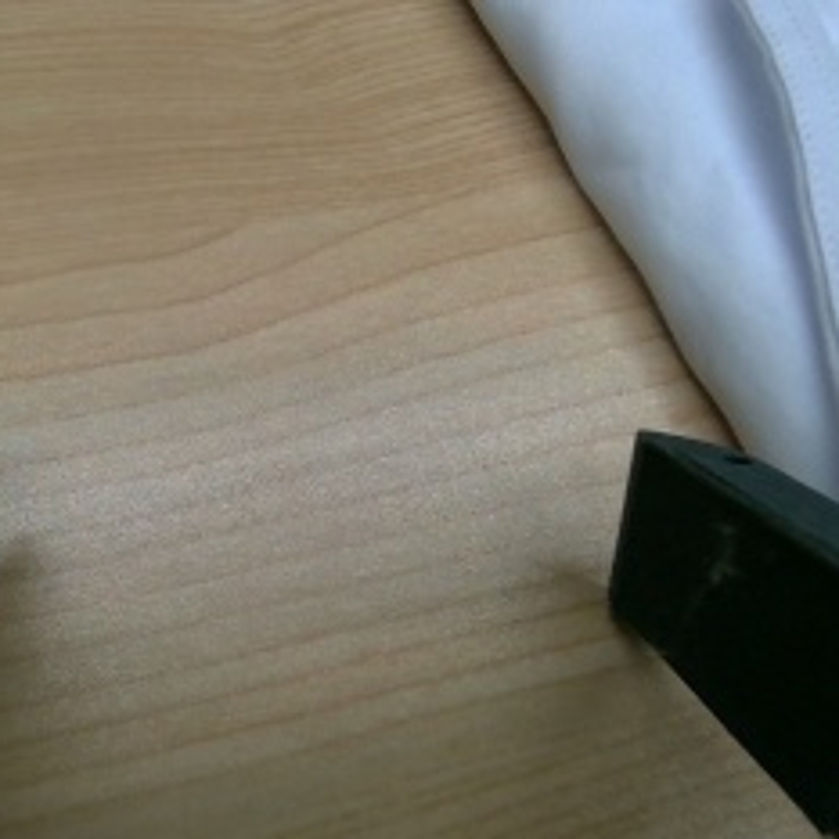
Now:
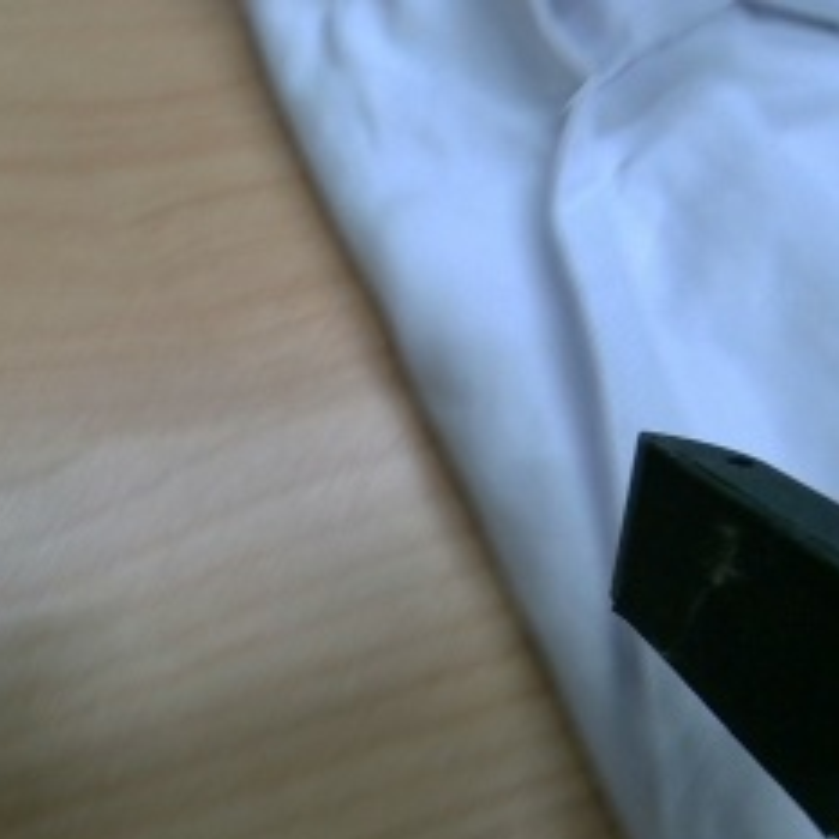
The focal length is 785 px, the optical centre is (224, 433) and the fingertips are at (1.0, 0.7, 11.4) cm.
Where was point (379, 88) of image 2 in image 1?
out of view
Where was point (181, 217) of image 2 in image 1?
[325, 27]
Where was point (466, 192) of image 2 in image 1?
out of view
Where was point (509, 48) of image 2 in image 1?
out of view
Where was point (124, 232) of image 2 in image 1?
[266, 42]
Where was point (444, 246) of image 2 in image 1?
[606, 17]
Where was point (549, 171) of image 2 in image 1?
out of view
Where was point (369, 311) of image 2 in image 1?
[522, 107]
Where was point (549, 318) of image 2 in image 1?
[728, 75]
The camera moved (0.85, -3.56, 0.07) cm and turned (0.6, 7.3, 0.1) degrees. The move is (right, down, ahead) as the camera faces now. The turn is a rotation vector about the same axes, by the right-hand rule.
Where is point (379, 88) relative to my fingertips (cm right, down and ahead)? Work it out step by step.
In image 1: out of view, so can't triangulate
Depth ≈ 15.3 cm
Right of the camera = (x - centre x) * depth / focal length = (379 - 224) * 15.3 / 785 = 3.0 cm
Down from the camera = (y - centre y) * depth / focal length = (88 - 433) * 15.3 / 785 = -6.7 cm
From the fingertips = (right, down, depth) - fingertips = (3.0, -6.7, 15.3) - (1.0, 0.7, 11.4) = (2.0, -7.4, 3.9) cm
Between the fingers? no
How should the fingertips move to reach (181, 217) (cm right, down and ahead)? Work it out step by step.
In image 1: (325, 27)
Lens distortion: small
Corrected for the turn = (325, 27) rotated by (-0.6, -7.3, -0.1) degrees = (223, 41)
Parallax in y = 41 - 217 = -176 px
Pixels from centre = 41 - 433 = -392 px
Depth = (focal length * move down - pixels from centre * move ahead) / parallax = (785 * (-3.56) - (-392) * 0.07) / (-176) = (-2794.6 - (-27.44)) / (-176) = -2767.16 / (-176) = 15.7 cm
Right of the camera = (x - centre x) * depth / focal length = (181 - 224) * 15.7 / 785 = -0.9 cm
Down from the camera = (y - centre y) * depth / focal length = (217 - 433) * 15.7 / 785 = -4.3 cm
From the fingertips = (right, down, depth) - fingertips = (-0.9, -4.3, 15.7) - (1.0, 0.7, 11.4) = (-1.9, -5.0, 4.3) cm
Between the fingers? no
